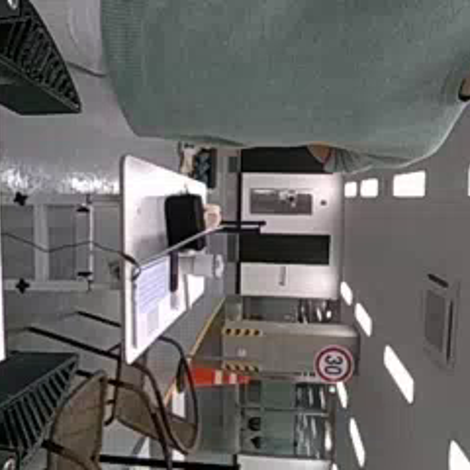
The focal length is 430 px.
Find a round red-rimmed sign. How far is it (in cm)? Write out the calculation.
Position in the image: (333, 357)
Edges: (316, 364), (353, 364)
Size in pixels = 353 − 316 = 37 px
Real size ≈ 43.8 cm
Distance = focal length × real size / size in pixels = 430 × 43.8 / 37 = 509.0 cm
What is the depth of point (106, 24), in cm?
70.4
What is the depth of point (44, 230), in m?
1.343
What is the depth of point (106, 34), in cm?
71.4
